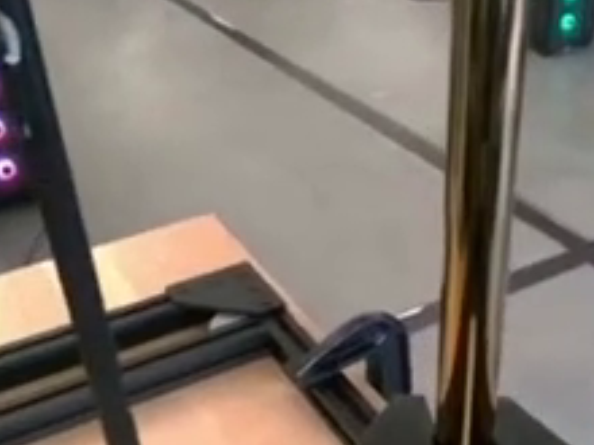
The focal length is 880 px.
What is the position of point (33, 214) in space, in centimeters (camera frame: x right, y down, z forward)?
(-73.9, -1.7, 257.9)

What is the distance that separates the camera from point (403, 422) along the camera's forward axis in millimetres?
94

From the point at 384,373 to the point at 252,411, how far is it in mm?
83

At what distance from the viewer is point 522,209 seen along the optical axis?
241.3cm

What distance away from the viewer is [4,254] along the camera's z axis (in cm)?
239.8

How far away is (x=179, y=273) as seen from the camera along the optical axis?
64.3 centimetres

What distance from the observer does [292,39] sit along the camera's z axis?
148.75 inches

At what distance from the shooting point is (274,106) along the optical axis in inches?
123.67

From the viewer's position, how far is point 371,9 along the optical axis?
13.329 feet

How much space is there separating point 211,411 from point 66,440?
0.083 m

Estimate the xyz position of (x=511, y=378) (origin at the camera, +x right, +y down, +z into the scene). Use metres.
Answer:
(0.454, 0.330, 1.797)

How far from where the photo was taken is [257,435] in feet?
1.621

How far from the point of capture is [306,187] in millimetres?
2601

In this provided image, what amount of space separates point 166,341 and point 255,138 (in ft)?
7.830

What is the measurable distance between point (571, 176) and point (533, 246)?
41.4 centimetres

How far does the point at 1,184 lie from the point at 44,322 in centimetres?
207.9

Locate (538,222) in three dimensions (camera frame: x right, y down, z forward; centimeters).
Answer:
(66.0, 0.1, 234.6)
